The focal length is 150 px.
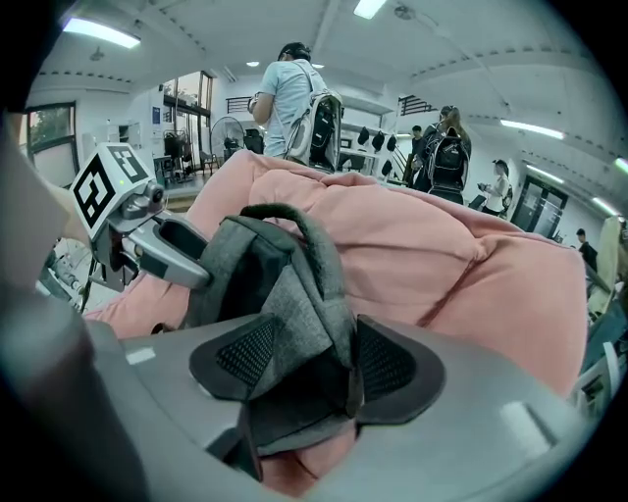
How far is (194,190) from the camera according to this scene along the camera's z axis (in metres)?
2.45

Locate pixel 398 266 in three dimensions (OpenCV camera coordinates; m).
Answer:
(0.083, 0.020, 0.128)

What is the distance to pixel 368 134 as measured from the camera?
1.86 m

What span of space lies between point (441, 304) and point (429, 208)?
9.9cm

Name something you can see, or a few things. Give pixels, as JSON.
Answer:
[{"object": "top carry handle", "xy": [295, 217]}]

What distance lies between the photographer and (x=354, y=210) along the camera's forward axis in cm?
16.1

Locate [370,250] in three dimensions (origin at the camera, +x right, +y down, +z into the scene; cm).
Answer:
(5.9, 0.6, 14.2)

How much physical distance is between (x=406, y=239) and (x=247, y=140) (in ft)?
11.87

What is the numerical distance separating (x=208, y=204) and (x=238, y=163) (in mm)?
128

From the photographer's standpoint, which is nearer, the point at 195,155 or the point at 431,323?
the point at 431,323

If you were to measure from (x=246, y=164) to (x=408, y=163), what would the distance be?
6.16m

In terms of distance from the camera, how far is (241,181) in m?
0.31

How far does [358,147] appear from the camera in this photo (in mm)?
2123

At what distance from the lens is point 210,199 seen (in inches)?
11.66

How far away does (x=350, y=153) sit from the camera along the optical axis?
216.1 centimetres

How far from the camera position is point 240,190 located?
1.020 ft

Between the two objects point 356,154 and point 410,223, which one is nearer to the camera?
point 410,223
